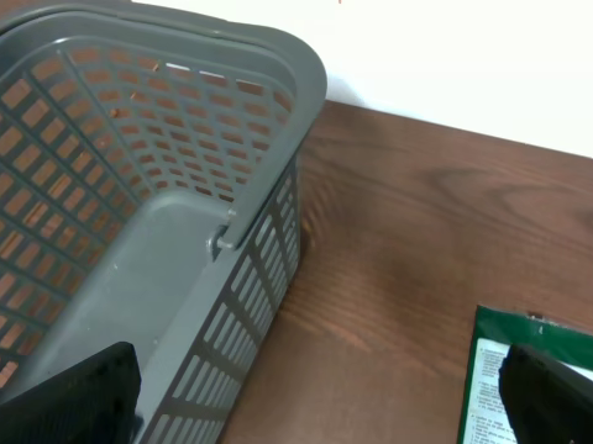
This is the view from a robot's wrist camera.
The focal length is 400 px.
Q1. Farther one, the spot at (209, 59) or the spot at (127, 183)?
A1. The spot at (127, 183), by depth.

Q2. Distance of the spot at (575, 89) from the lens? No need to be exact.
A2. The camera is 466 mm from the spot at (575, 89).

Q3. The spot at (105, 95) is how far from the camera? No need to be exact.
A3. Looks like 417 mm.

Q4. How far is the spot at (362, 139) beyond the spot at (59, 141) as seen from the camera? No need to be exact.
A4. Roughly 187 mm farther from the camera.

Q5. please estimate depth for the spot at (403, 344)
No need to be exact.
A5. That's 443 mm.

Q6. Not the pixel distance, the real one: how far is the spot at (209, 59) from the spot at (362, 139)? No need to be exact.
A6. 322 mm

